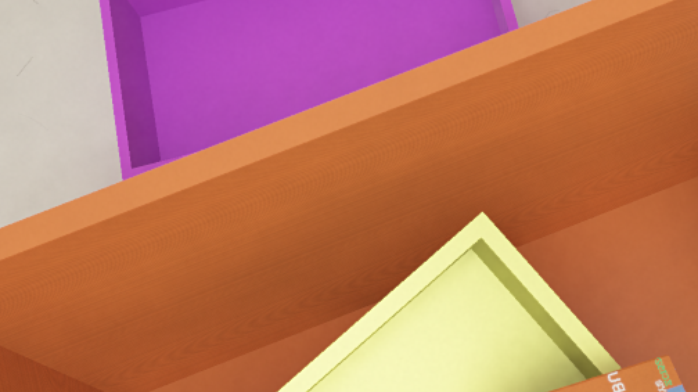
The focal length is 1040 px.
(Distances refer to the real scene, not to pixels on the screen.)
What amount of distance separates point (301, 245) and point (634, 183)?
19.6 centimetres

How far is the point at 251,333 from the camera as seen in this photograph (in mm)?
573

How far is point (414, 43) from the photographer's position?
653mm

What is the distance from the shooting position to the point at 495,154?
0.466 meters

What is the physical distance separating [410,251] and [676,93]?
0.158 meters

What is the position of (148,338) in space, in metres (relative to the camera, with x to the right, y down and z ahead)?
(-0.099, 0.071, 0.529)

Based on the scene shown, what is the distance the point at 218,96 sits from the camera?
2.184 ft

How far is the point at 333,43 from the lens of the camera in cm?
66.4

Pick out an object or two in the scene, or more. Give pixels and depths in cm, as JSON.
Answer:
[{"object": "bin", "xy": [294, 13], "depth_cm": 67.7}]

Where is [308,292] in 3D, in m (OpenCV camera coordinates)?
(-0.021, 0.050, 0.546)

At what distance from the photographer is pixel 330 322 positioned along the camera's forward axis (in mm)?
599

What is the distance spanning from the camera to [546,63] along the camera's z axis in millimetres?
403

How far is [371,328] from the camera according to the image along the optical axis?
1.337 ft
